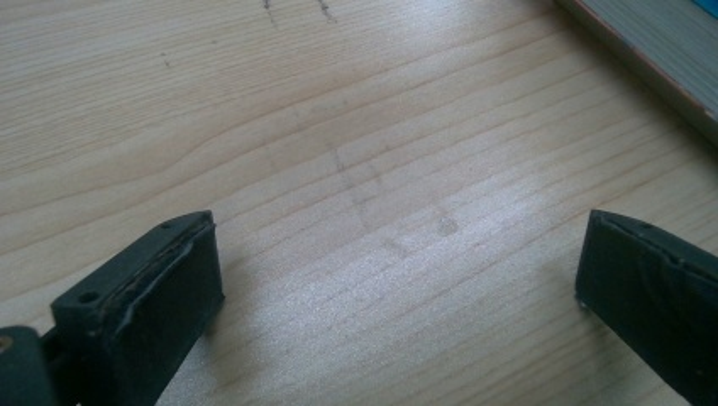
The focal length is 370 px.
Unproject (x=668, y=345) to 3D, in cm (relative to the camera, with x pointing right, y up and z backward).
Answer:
(5.5, -2.5, -6.5)

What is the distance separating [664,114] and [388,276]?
0.358 feet

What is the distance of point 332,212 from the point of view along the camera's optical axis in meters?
0.107

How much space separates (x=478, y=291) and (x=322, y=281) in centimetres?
4.1

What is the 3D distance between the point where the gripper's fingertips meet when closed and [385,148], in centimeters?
2.5

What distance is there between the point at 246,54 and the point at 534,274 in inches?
4.77

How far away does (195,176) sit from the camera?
11.2cm

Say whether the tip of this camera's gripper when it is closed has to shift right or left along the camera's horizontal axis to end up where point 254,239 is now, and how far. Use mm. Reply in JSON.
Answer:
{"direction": "left", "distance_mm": 39}

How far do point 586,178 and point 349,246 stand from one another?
0.075 m

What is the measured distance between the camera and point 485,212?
4.20 inches

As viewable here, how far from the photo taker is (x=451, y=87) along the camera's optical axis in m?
0.127

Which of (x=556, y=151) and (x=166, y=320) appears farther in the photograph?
(x=556, y=151)

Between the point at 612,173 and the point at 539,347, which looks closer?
the point at 539,347

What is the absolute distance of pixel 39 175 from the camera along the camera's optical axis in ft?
0.372

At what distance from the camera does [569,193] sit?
0.109 metres

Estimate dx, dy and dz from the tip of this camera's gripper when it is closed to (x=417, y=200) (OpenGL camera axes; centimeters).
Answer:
(0.7, 0.8, 0.5)

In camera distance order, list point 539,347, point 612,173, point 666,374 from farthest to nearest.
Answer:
point 612,173
point 539,347
point 666,374

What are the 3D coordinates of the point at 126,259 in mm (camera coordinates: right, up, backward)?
(-42, -10, -65)

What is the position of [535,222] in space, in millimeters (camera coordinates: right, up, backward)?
(51, -6, -105)

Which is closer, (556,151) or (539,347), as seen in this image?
(539,347)

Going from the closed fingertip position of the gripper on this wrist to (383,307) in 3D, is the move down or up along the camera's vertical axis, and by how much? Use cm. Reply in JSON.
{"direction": "down", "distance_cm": 2.0}

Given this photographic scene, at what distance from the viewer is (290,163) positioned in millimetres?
114

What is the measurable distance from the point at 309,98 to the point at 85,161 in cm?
7.4

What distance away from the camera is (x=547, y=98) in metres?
0.125

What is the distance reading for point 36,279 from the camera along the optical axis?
99 mm

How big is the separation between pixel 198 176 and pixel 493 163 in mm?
91

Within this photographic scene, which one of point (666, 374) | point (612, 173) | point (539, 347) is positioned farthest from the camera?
point (612, 173)
